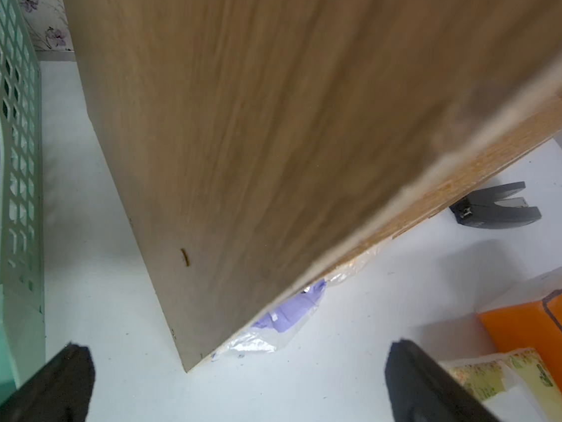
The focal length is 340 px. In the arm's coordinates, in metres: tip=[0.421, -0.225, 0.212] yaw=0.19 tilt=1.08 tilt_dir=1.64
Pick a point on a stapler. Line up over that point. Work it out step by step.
Stapler: pixel (495, 209)
Going straight down, the gripper lands at: (183, 392)
Gap right in the picture ≈ 0.348 m
Gap up in the picture ≈ 0.175 m
Picture right, in the arm's axes = (cos(yaw), sin(yaw)) = (cos(0.19), sin(0.19)) = (0.982, 0.189)
Picture up, in the arm's axes = (-sin(yaw), cos(yaw)) = (-0.189, 0.982)
Move = gap right · picture right + gap up · picture up = 0.348 · (0.982, 0.189) + 0.175 · (-0.189, 0.982) = (0.309, 0.238) m
Target = tip + move = (0.421, -0.225) + (0.309, 0.238) = (0.730, 0.013) m
Distance to move = √(0.309² + 0.238²) = 0.390 m
Lined up before the move (within 0.02 m)? 0.390 ≥ 0.02, so no
